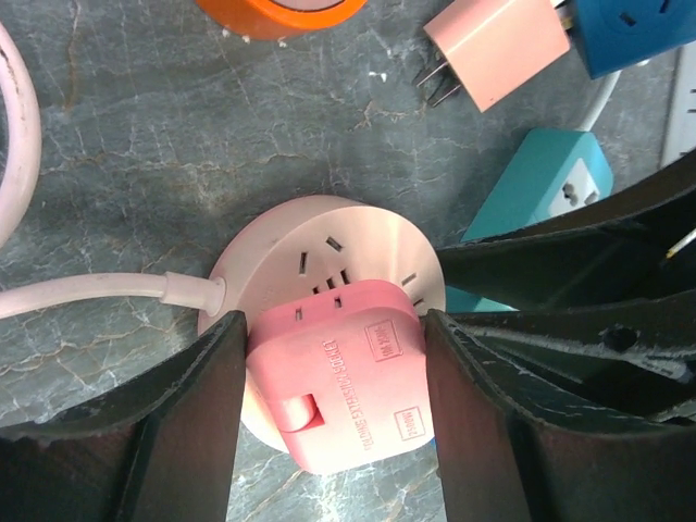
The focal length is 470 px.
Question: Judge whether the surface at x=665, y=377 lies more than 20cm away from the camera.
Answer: No

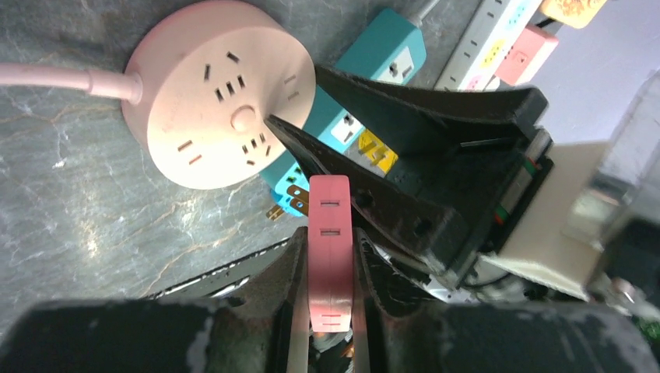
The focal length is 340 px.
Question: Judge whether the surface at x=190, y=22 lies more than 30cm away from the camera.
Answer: No

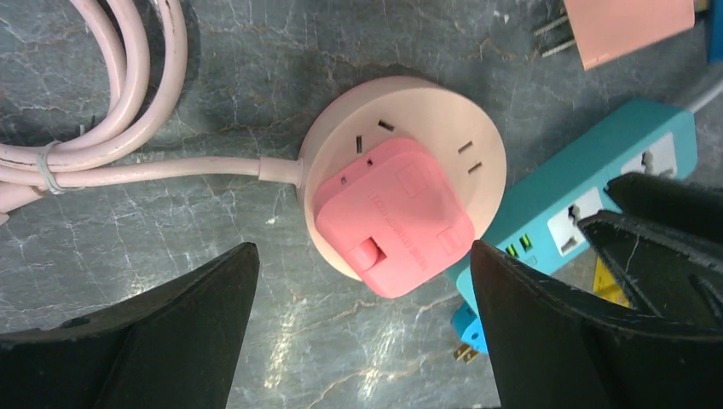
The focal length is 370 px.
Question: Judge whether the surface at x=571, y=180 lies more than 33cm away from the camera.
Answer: No

